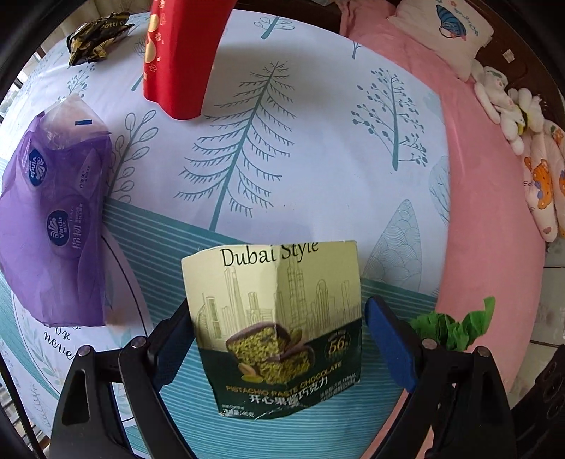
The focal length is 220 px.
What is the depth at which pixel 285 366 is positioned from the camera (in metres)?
0.08

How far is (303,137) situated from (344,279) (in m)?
0.10

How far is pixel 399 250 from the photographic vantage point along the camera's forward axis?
5.65 inches

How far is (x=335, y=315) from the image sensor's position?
0.09 metres

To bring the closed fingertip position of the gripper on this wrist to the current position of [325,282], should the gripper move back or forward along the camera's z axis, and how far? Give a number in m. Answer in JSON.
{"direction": "back", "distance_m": 0.043}

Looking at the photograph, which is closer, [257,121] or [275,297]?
[275,297]

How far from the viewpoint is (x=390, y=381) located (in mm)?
139

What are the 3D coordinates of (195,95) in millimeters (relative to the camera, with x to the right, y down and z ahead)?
(-53, -88, 105)

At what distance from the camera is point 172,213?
4.61 inches

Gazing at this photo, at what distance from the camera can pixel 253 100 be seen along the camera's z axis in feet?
0.43

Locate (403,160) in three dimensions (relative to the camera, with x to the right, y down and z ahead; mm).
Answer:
(100, -64, 150)

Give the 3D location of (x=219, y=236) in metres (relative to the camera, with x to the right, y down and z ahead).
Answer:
(-0.036, -0.001, 0.122)

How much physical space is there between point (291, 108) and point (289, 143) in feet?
0.10

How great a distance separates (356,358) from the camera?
10.1 centimetres

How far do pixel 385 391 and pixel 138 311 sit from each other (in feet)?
0.66

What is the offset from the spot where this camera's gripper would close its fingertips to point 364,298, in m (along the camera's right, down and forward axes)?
(0.056, 0.005, 0.005)

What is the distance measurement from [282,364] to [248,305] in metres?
0.03

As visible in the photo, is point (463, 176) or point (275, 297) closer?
point (275, 297)

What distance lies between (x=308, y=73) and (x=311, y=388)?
0.708 feet

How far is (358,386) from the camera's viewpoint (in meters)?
0.13

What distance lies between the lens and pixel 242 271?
0.08 metres

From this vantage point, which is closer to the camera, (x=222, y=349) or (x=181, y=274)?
(x=222, y=349)

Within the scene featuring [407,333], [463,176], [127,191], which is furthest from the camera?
[463,176]

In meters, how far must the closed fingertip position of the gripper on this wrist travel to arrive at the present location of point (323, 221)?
0.05

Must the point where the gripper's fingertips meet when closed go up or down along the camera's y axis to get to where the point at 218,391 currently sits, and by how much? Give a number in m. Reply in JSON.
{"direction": "down", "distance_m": 0.044}

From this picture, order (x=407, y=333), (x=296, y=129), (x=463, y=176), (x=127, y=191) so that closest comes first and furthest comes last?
(x=407, y=333), (x=127, y=191), (x=296, y=129), (x=463, y=176)

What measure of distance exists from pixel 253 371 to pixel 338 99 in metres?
0.19
